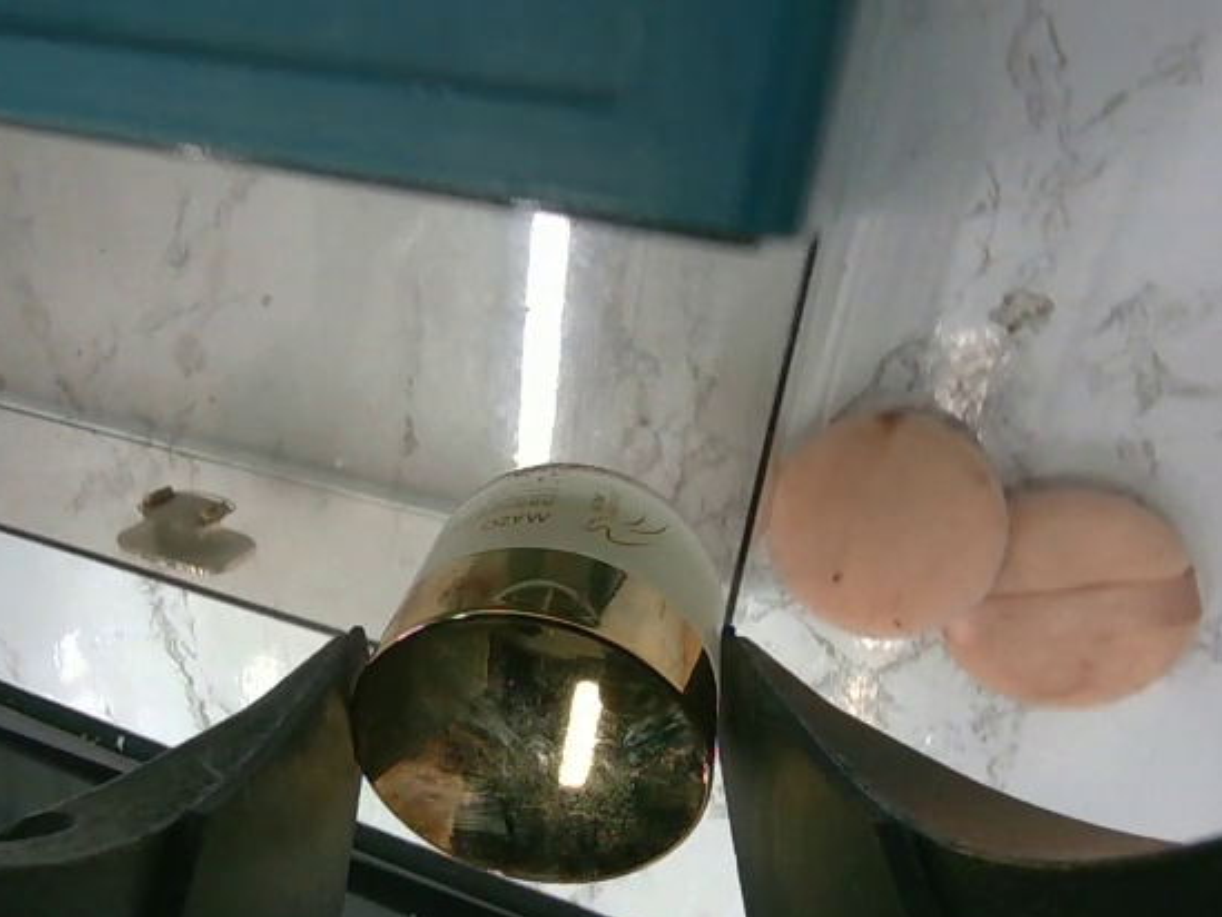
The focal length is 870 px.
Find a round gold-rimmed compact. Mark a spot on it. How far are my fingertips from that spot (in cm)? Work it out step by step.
Where the fingertips would meet: pixel (543, 658), depth: about 14.9 cm
Round gold-rimmed compact: pixel (537, 699), depth: about 12.3 cm
Ahead = object depth - fingertip depth = 12.3 - 14.9 = -2.6 cm
Right of the fingertips: about 0.0 cm
Down from the fingertips: about 0.2 cm
Distance = sqrt(ahead^2 + right^2 + down^2) = sqrt((-2.6)^2 + 0.0^2 + 0.2^2) = 2.6 cm
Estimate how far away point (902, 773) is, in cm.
8.7
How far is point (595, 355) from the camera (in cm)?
24.3
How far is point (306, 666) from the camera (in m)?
0.130
